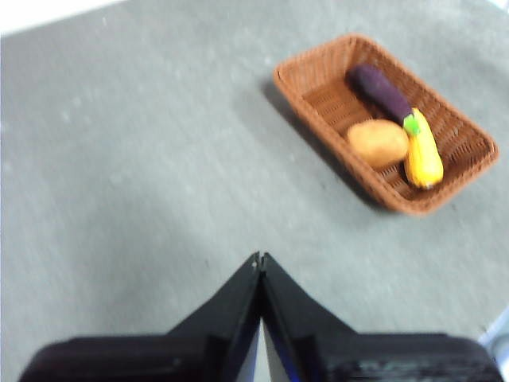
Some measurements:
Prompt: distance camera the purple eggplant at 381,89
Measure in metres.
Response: About 0.546 m

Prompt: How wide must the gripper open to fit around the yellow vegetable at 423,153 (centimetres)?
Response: About 3.8 cm

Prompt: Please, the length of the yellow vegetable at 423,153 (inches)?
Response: About 4.0 in

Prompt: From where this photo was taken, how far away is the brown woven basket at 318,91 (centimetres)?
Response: About 60.1 cm

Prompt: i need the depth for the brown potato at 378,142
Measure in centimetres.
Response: About 48.4 cm

